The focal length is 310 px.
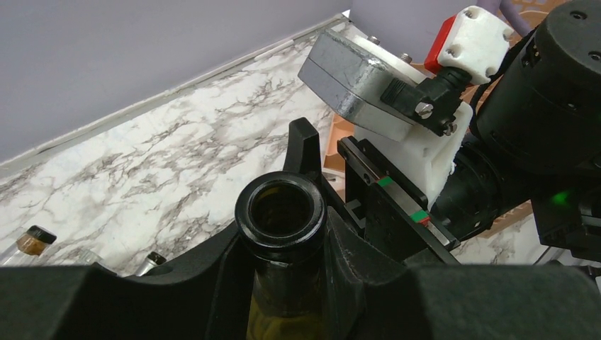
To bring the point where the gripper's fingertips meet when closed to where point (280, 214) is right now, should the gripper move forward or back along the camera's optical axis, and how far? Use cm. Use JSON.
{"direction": "back", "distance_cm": 2.2}

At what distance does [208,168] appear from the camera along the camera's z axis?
1.953 feet

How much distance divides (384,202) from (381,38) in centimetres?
82.6

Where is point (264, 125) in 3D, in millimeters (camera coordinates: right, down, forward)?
(-82, -102, 655)

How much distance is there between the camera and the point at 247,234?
104 millimetres

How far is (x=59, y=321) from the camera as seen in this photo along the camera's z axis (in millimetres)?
31

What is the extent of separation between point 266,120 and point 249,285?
1.862 ft

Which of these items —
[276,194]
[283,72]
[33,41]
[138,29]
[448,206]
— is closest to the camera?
[276,194]

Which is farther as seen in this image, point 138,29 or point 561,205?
point 138,29

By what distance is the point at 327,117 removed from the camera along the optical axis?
2.213 ft

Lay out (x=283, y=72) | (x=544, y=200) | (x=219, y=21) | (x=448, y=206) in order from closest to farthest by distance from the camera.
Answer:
1. (x=448, y=206)
2. (x=544, y=200)
3. (x=219, y=21)
4. (x=283, y=72)

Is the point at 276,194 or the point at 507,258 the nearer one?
the point at 276,194

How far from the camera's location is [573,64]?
117mm

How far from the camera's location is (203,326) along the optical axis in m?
0.07

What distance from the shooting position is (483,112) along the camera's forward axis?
0.17 metres

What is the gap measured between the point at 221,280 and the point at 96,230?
55.9 centimetres

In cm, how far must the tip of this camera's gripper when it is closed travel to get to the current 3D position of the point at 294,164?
4.6

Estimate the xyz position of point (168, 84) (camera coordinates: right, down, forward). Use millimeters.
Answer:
(-307, -202, 693)

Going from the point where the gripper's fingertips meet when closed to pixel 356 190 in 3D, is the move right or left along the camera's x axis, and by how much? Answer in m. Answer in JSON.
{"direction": "right", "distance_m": 0.041}

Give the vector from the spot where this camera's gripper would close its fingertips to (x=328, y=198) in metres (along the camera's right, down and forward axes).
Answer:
(0.024, -0.002, 0.058)

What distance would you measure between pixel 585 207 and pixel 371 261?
0.538 ft

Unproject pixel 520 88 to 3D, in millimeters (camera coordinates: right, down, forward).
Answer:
(99, -39, 139)

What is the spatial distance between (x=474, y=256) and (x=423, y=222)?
1.628 ft

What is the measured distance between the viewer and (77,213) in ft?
1.76

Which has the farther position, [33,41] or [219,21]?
[219,21]

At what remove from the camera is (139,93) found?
0.66 metres
